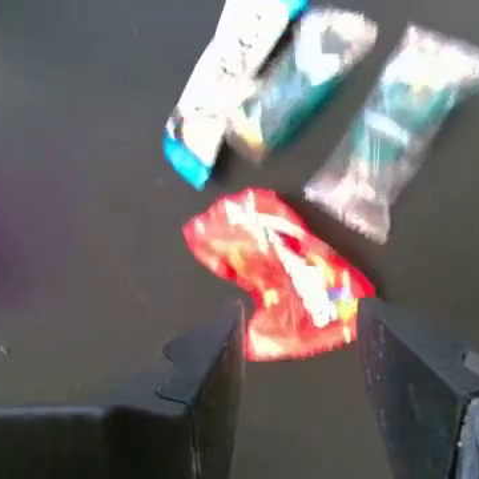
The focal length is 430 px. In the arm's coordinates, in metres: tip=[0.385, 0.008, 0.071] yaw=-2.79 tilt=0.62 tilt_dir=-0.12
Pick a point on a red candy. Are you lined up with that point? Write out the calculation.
Red candy: pixel (285, 278)
Where the gripper would land if lowered straight down: (392, 271)
Offset right in the image ≈ -0.039 m
Offset up in the image ≈ -0.005 m
Image right, in the arm's axes = (cos(yaw), sin(yaw)) = (cos(-2.79), sin(-2.79)) = (-0.939, -0.344)
Image up, in the arm's axes = (-sin(yaw), cos(yaw)) = (0.344, -0.939)
Move = offset right × image right + offset up × image up = -0.039 × (-0.939, -0.344) + (-0.005) × (0.344, -0.939) = (0.035, 0.018) m
Target = tip + move = (0.385, 0.008) + (0.035, 0.018) = (0.420, 0.026) m
Distance to move = √(0.035² + 0.018²) = 0.039 m
Lined up (within 0.02 m)? 0.039 ≥ 0.02, so no
